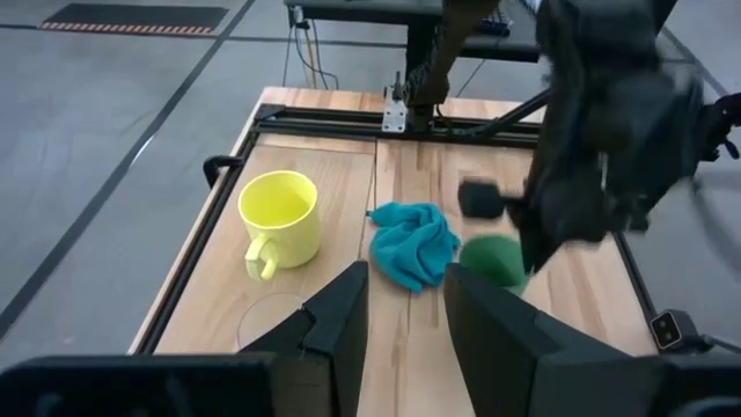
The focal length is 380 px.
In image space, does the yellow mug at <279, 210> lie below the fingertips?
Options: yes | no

no

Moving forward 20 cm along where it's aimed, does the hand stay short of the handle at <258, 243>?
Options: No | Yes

Yes

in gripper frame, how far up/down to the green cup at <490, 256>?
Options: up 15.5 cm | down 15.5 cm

down 15.5 cm

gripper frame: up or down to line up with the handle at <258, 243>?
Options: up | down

down

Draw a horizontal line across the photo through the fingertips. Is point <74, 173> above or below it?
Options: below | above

above

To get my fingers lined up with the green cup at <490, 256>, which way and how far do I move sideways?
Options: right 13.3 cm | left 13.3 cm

right 13.3 cm

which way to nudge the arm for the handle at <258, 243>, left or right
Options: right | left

left

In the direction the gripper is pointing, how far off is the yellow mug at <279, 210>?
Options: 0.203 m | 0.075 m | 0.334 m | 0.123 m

0.334 m

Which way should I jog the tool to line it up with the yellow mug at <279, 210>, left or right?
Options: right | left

left

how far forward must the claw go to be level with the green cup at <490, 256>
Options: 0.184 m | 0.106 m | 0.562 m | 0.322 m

0.322 m

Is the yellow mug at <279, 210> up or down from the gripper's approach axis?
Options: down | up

down

